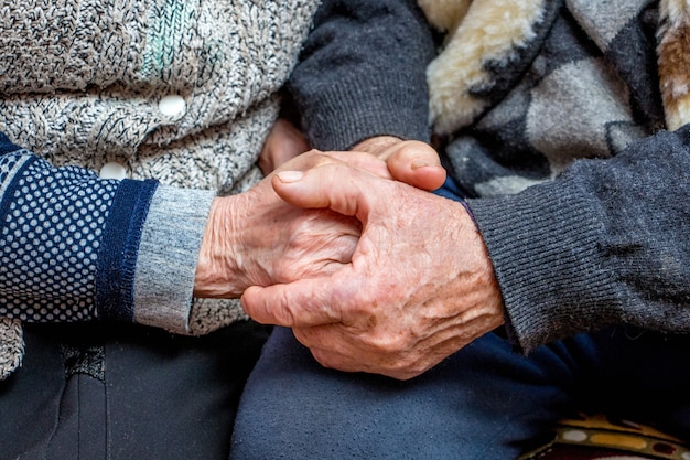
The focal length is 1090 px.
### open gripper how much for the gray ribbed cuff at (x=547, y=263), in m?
0.088

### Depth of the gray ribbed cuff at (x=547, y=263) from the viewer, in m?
0.638

